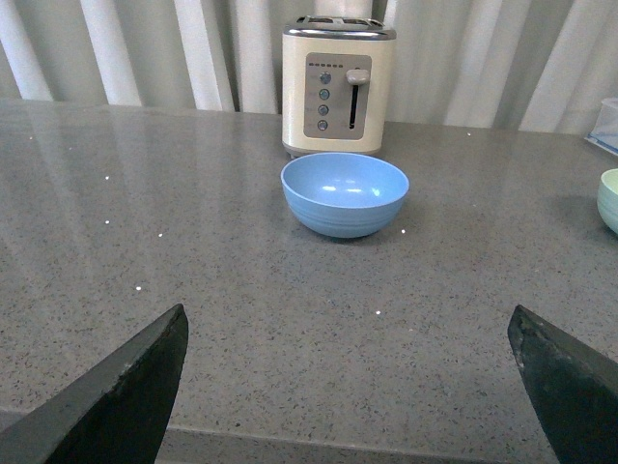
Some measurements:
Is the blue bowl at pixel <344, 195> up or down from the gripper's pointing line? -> down
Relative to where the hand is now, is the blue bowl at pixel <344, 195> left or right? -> right
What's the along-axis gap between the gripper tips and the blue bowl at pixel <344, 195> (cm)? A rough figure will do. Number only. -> 35
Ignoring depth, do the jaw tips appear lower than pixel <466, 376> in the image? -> no
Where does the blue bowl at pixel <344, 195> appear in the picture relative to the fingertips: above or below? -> above
